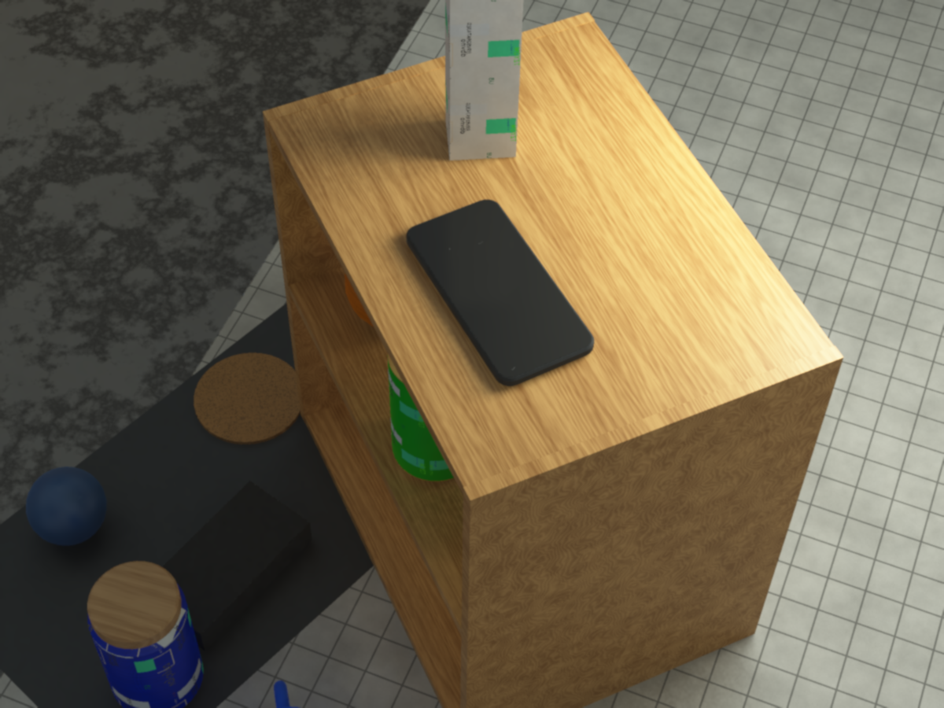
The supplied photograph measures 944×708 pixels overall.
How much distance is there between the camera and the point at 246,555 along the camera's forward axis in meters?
1.37

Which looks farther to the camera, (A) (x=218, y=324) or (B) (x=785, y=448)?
(A) (x=218, y=324)

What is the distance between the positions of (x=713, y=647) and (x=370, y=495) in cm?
32.1

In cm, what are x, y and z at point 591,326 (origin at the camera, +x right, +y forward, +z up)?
(7.8, 106.9, 1.8)

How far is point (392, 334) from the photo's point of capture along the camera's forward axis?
3.487ft

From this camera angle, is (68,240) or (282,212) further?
(68,240)

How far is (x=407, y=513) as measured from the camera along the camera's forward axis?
47.19 inches

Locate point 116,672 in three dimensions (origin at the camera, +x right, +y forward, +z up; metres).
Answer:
(-0.271, 1.248, -0.243)

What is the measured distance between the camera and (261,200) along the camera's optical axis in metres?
2.84

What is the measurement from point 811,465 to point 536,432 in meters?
0.52

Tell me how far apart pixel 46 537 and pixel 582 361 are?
0.56 meters

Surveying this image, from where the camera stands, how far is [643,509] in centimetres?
109.7

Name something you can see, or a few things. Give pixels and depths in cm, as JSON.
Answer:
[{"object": "phone", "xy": [499, 292], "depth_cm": 107.5}, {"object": "ball", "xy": [66, 506], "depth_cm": 135.7}]

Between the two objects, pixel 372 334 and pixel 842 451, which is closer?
pixel 372 334

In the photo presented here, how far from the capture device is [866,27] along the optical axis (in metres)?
1.81

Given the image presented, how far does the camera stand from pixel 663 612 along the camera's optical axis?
1.24 m

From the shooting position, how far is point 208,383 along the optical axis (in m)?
1.50

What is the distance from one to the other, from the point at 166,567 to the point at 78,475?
10.9 centimetres
